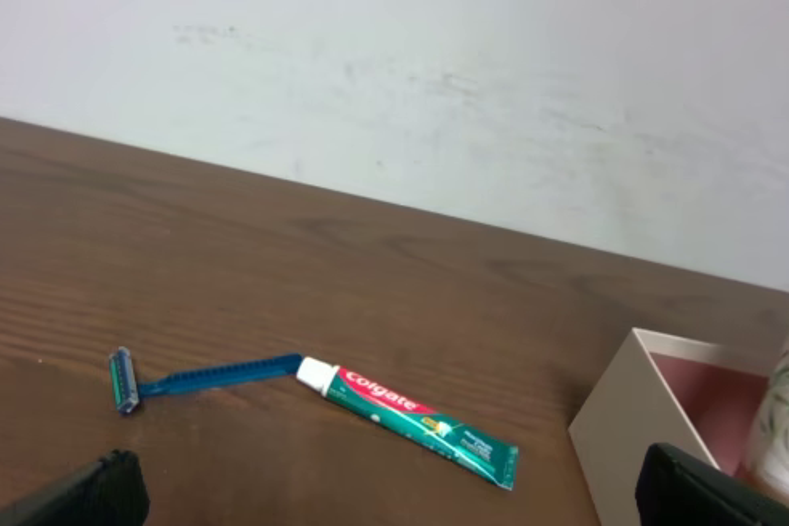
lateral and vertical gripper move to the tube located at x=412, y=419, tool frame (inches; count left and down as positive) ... (-0.8, 5.4)
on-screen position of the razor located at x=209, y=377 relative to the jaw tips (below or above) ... above
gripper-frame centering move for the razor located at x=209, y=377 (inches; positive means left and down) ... (4.1, 4.6)
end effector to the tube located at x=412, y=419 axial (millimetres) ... 179
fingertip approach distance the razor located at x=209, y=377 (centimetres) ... 19.3
